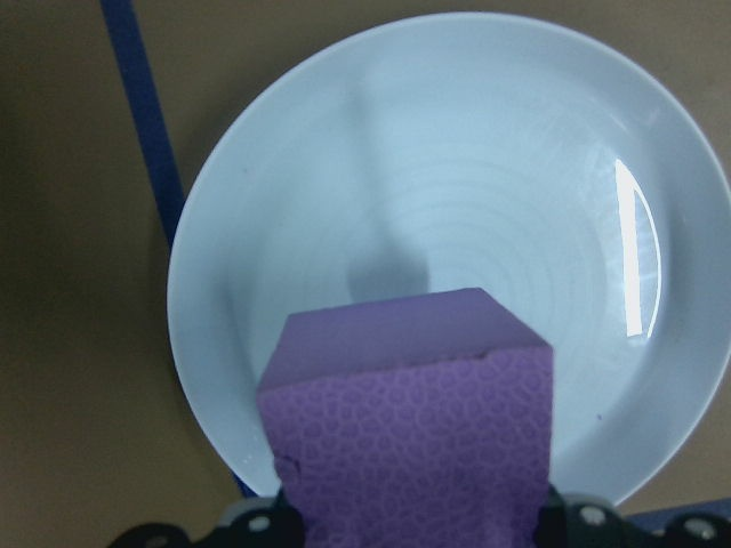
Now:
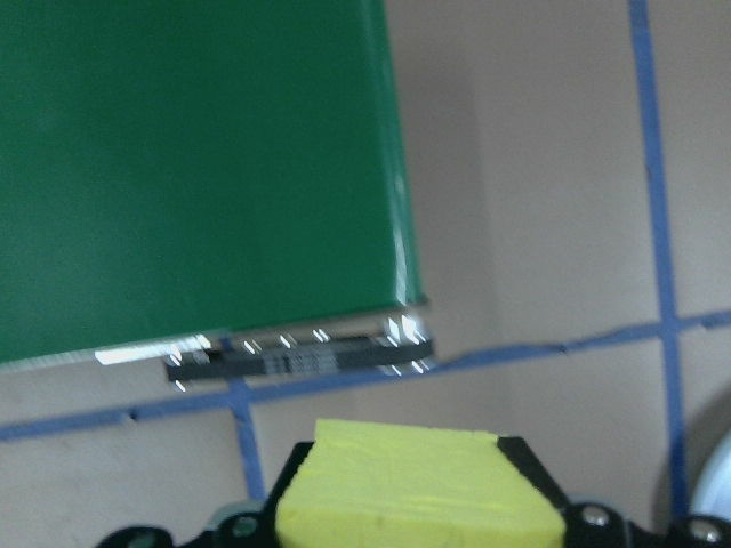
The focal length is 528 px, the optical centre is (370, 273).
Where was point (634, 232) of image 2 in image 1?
out of view
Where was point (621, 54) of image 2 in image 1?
out of view
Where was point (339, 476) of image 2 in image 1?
moved
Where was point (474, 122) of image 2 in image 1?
out of view
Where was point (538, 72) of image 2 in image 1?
out of view
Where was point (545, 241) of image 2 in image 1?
out of view
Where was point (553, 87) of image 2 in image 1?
out of view
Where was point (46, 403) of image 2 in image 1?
out of view
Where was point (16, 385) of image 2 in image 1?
out of view
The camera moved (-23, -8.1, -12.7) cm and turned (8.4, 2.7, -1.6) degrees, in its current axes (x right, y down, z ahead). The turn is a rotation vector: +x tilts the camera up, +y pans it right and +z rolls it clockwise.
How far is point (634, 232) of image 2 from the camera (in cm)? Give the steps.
Same point in image 1: out of view, so can't triangulate
Depth: about 29.7 cm
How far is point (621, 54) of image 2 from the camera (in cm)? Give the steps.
Same point in image 1: out of view, so can't triangulate
Depth: about 28.4 cm
